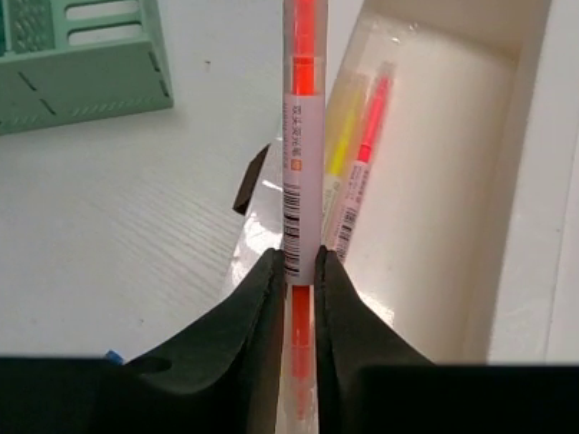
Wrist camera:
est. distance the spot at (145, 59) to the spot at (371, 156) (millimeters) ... 189
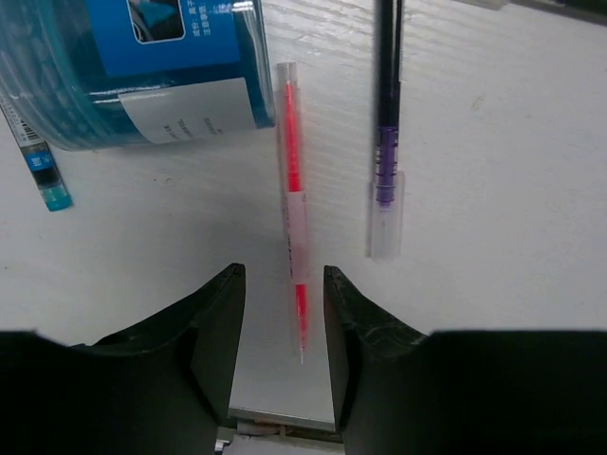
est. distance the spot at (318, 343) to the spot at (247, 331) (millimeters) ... 41
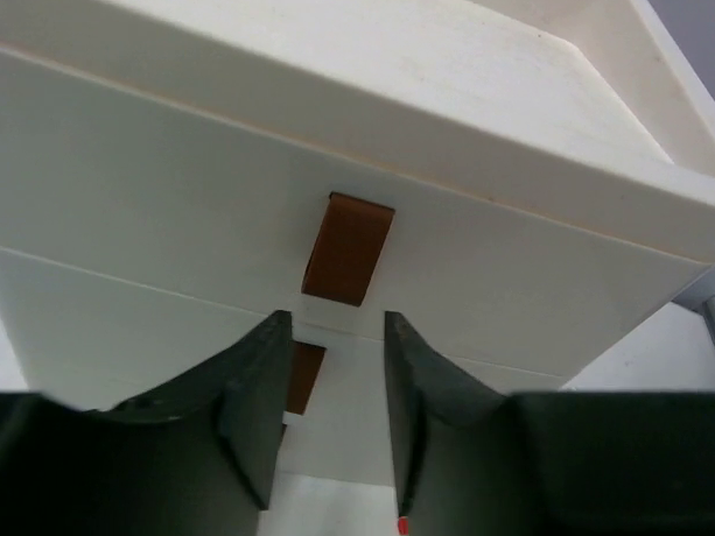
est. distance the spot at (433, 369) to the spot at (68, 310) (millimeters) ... 151
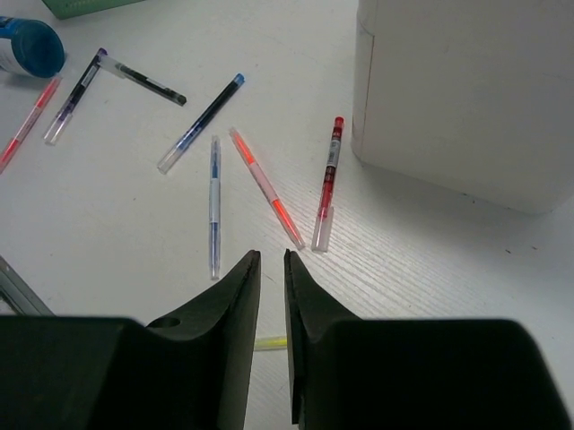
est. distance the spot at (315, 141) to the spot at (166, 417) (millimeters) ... 340
